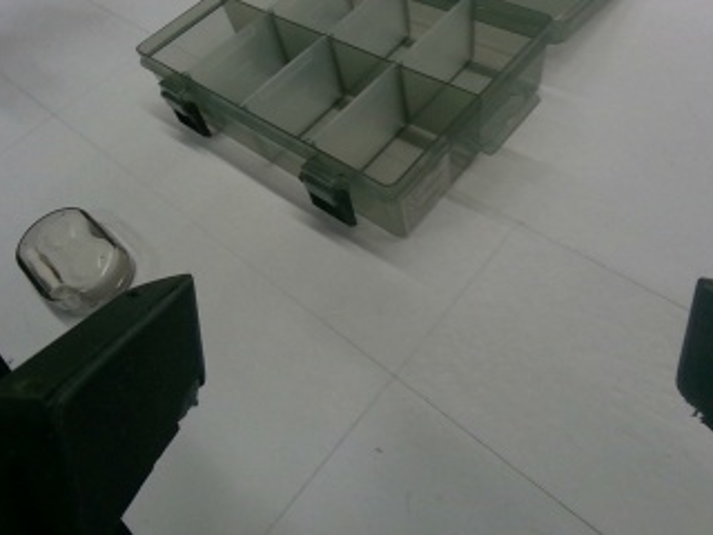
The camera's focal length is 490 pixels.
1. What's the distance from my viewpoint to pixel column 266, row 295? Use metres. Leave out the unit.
0.232
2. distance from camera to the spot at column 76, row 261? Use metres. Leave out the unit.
0.244
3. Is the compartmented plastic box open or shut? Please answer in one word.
Open
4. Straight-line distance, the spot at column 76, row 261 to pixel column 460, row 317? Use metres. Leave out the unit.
0.185
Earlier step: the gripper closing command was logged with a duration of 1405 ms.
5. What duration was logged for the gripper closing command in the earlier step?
1405 ms
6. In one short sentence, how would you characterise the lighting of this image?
The lighting is rather dim, with soft shadows.
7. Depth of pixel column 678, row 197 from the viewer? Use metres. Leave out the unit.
0.212
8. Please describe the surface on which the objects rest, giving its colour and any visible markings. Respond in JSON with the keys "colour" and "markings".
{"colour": "white", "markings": "thin straight lines"}
